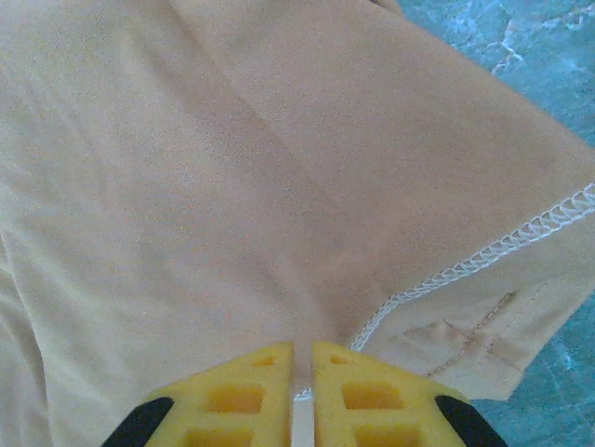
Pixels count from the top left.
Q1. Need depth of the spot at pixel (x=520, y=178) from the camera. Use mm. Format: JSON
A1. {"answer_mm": 89}

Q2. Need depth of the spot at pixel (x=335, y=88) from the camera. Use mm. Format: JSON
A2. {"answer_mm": 102}

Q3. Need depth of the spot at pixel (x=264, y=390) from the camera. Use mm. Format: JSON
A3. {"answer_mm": 68}

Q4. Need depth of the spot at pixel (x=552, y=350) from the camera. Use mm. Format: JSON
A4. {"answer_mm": 108}

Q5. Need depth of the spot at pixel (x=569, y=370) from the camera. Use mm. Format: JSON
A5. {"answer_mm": 109}

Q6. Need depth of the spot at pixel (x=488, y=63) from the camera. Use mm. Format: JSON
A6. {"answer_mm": 93}

